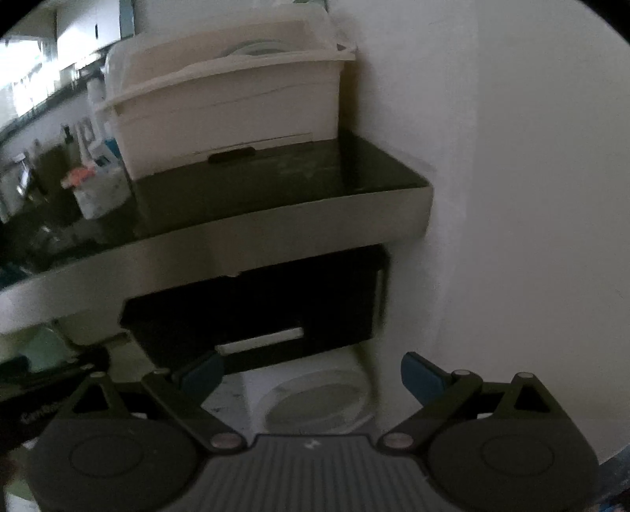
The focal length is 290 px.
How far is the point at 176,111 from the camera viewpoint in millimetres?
346

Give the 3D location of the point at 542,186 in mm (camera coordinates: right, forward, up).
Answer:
(173, 162, 76)

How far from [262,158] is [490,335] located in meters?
0.382

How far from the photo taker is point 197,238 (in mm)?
278

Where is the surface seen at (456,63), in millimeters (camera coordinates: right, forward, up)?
(136, 194, 213)

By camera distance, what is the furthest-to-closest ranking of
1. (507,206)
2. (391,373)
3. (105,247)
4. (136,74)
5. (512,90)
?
(391,373)
(136,74)
(105,247)
(507,206)
(512,90)

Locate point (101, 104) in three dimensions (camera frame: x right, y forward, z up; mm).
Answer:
(-311, 281, 268)

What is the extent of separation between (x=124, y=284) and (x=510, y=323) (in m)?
0.408

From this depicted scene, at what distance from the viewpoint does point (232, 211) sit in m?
0.281

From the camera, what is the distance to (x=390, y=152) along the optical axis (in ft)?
1.258

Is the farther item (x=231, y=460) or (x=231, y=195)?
(x=231, y=195)

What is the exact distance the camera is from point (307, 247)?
0.324 meters

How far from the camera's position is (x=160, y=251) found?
0.272m

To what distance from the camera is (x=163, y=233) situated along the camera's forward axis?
262mm

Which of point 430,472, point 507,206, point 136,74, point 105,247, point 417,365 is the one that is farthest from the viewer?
point 136,74

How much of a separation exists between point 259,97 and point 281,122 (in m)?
0.056

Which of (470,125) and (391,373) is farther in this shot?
(391,373)

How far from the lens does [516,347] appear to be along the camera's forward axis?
0.756 ft

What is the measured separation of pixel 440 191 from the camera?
30.1 centimetres

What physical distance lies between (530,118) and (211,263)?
1.085 feet

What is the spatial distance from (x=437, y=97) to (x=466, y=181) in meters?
0.099

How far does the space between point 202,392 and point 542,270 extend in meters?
0.249

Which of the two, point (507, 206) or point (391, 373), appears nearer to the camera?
point (507, 206)
